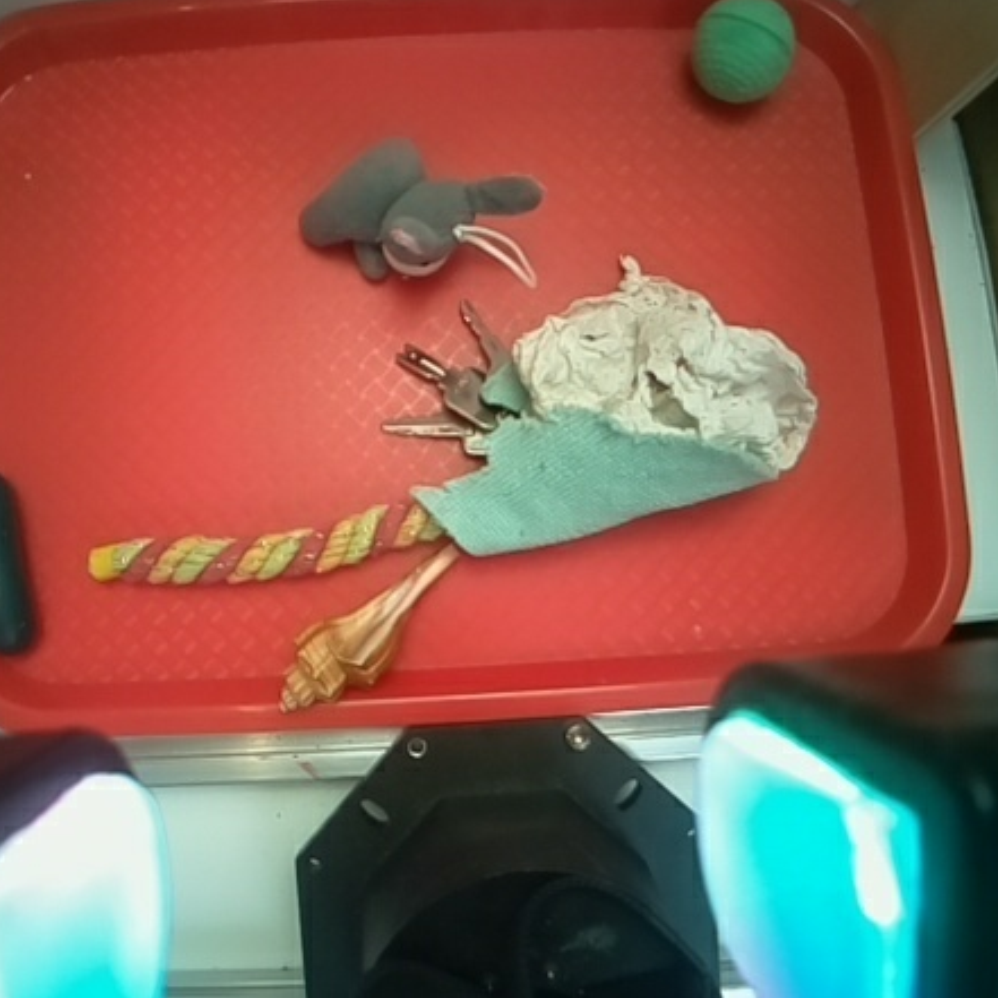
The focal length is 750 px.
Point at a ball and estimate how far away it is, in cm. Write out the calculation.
Position in the image: (745, 44)
Edges: (693, 48), (795, 48)
Size in pixels = 795 - 693 = 102 px
Actual size: about 4.2 cm
Distance = focal length * actual size / size in pixels = 750 * 4.2 / 102 = 30.9 cm
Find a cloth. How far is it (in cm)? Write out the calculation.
Position in the image: (578, 485)
Edges: (421, 504), (714, 445)
Size in pixels = sqrt((714 - 421)^2 + (504 - 445)^2) = 299 px
Actual size: about 11.2 cm
Distance = focal length * actual size / size in pixels = 750 * 11.2 / 299 = 28.1 cm
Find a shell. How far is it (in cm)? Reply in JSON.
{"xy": [358, 643], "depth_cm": 27.9}
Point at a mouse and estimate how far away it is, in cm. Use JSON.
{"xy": [410, 211], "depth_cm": 27.7}
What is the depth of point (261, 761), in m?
0.29
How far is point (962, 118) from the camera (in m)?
0.32
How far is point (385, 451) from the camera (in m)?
0.30
